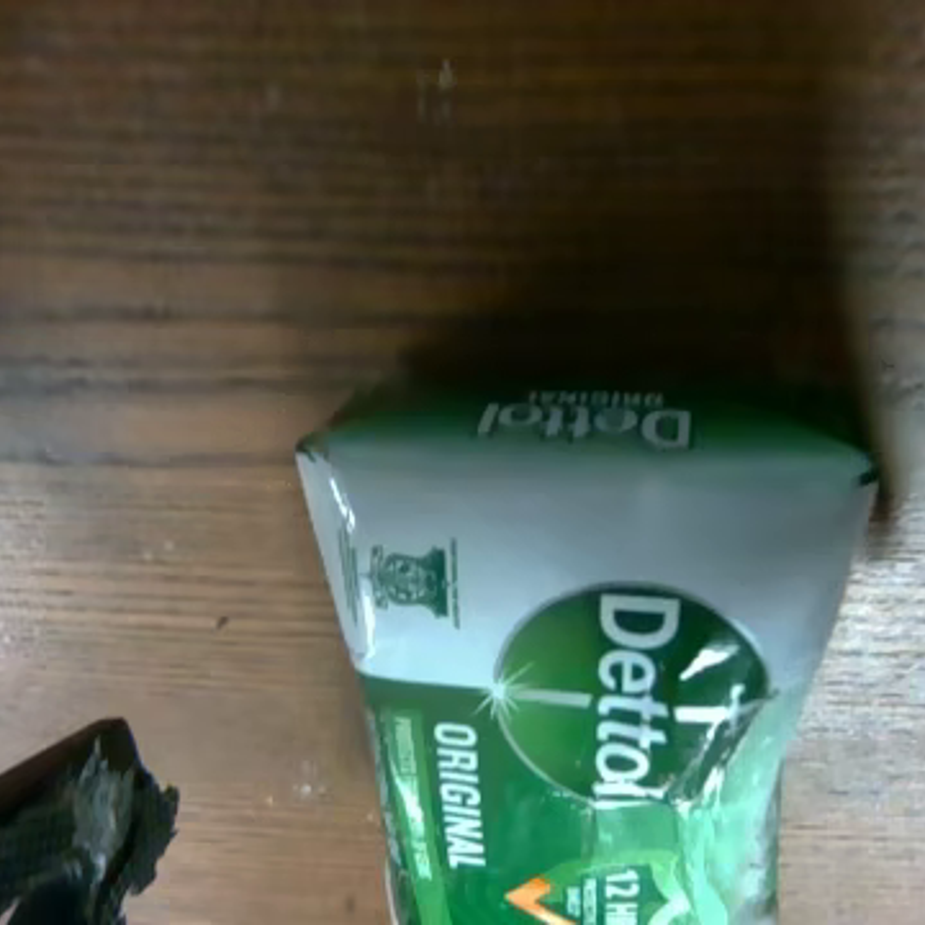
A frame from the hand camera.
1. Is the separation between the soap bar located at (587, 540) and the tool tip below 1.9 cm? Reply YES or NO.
NO
